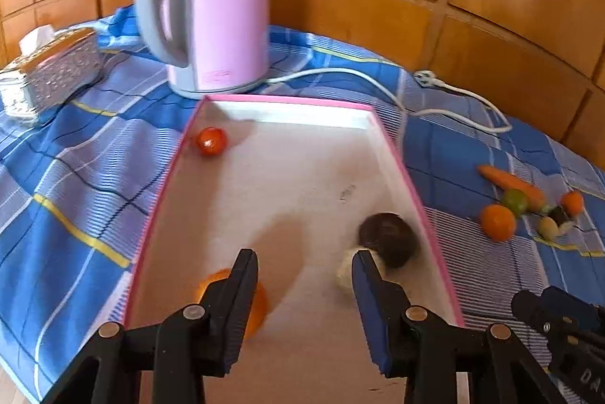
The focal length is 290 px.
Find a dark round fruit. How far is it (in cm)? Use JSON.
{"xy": [388, 237], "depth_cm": 19.2}
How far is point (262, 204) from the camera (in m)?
0.229
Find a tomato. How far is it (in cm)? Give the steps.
Pixel: (211, 140)
Edge pixels: (197, 147), (227, 135)
Apparent size = √((227 - 197)² + (147 - 135)²) = 32 px
True size ≈ 2.9 cm
Distance = focal length × true size / apparent size = 290 × 2.9 / 32 = 26.3 cm
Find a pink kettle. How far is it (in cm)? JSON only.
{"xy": [206, 2], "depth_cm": 26.4}
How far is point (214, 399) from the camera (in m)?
0.119
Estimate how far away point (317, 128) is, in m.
0.313
